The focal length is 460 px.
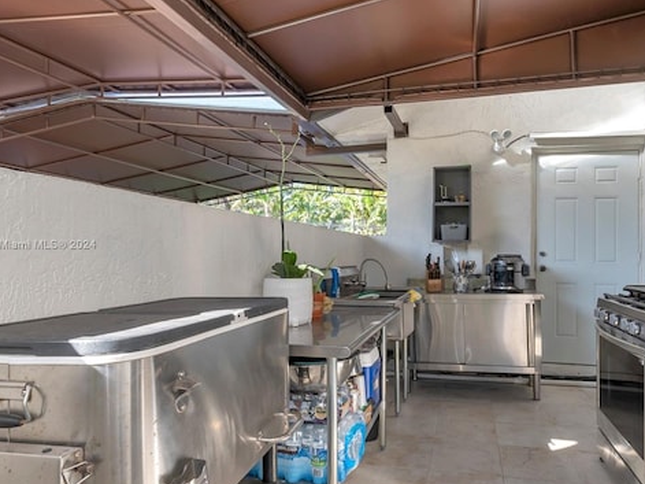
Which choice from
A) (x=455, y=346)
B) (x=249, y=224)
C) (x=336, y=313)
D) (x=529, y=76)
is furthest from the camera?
(x=455, y=346)

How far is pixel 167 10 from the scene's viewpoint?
209cm

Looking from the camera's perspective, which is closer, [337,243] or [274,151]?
[337,243]

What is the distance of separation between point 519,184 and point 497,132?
0.56 meters

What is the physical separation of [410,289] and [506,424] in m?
1.21

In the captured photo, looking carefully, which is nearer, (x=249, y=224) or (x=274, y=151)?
(x=249, y=224)

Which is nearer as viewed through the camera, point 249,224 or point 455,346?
point 249,224

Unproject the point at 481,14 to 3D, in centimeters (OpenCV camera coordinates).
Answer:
(97, -139, 272)

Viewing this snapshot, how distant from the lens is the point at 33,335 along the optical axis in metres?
0.84

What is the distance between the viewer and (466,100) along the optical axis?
4.55m

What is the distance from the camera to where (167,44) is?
124 inches

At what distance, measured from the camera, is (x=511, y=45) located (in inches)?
122

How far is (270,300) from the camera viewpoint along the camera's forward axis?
1.37m

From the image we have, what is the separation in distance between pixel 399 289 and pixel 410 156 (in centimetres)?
161

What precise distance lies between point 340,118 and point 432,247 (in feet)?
5.39

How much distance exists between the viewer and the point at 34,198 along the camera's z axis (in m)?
1.11

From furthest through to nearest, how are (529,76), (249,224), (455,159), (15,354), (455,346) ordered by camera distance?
1. (455,159)
2. (455,346)
3. (529,76)
4. (249,224)
5. (15,354)

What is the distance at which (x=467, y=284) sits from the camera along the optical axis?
4.21 m

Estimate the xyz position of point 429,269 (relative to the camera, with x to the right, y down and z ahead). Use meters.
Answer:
(1.03, 0.26, 4.29)

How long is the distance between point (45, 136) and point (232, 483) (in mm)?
6085

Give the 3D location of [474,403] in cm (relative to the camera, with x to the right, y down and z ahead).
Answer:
(122, 129, 354)

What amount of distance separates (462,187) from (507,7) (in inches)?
81.2

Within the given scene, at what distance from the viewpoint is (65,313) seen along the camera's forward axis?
1174 mm
